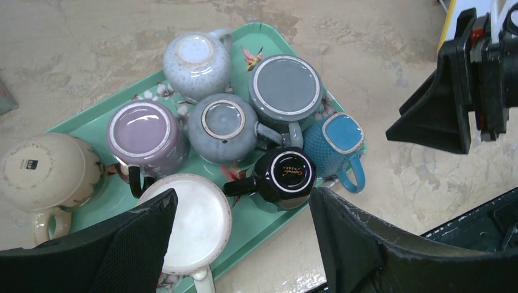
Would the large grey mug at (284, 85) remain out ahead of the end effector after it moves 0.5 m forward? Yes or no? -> No.
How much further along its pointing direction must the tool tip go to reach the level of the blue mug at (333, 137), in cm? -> 14.5 cm.
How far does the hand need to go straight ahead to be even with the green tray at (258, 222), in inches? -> 3.9 in.
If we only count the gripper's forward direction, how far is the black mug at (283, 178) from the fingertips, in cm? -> 9.1 cm.
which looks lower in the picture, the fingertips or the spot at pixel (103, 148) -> The fingertips.
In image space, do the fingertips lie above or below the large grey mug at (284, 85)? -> Below.
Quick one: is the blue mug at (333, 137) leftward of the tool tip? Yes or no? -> No.
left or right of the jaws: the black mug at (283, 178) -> Right.
